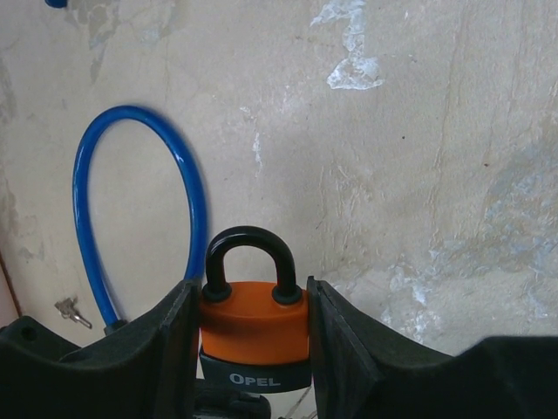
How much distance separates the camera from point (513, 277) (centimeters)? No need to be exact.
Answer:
20 centimeters.
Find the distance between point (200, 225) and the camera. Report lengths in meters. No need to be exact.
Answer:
0.29 meters.
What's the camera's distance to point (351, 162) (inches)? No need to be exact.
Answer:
9 inches.
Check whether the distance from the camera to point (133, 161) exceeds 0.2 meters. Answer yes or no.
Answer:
Yes.
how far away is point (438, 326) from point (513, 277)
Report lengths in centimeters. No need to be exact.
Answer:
5 centimeters.
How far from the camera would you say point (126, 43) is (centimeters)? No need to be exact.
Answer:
31 centimeters.
